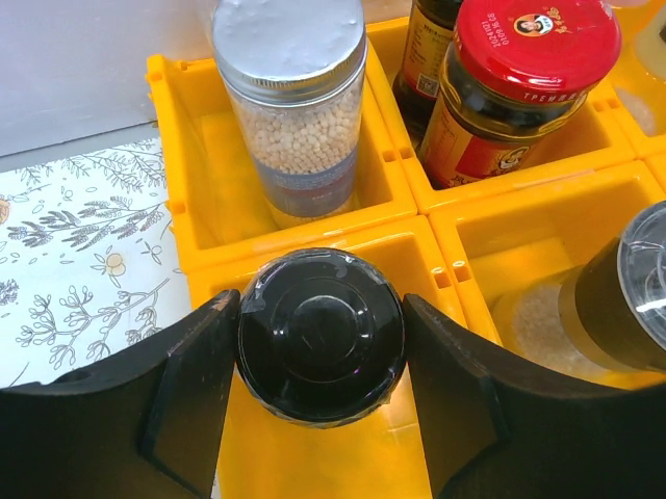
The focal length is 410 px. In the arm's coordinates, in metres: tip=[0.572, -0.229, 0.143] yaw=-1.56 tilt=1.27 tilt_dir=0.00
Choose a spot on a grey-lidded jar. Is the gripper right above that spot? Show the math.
Grey-lidded jar: pixel (289, 56)
Spot straight below the gripper: (321, 302)
Offset right in the picture ≈ -0.011 m
Offset up in the picture ≈ 0.077 m
Picture right, in the arm's axes = (cos(yaw), sin(yaw)) = (cos(-1.56), sin(-1.56)) = (0.011, -1.000)
Picture up, in the arm's axes = (-sin(yaw), cos(yaw)) = (1.000, 0.011)
Move = offset right × picture right + offset up × picture up = -0.011 × (0.011, -1.000) + 0.077 × (1.000, 0.011) = (0.077, 0.012) m
Target = tip + move = (0.572, -0.229) + (0.077, 0.012) = (0.649, -0.217) m
Distance to move = √(0.077² + 0.012²) = 0.078 m
Lined up (within 0.02 m)? 0.078 ≥ 0.02, so no
